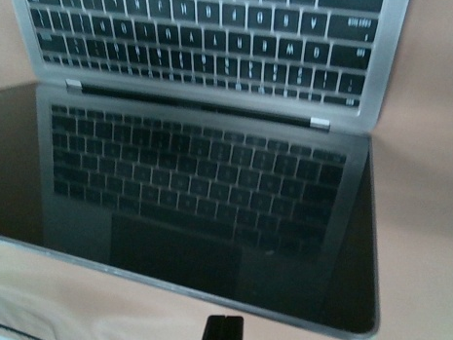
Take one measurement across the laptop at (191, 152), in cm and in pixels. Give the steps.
Physical size: about 22.0 cm
Opposite edges: (40, 152), (370, 152)
Size in the image = 370 - 40 = 330 px
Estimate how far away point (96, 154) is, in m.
0.238
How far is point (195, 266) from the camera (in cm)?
16.1
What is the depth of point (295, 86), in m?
0.284
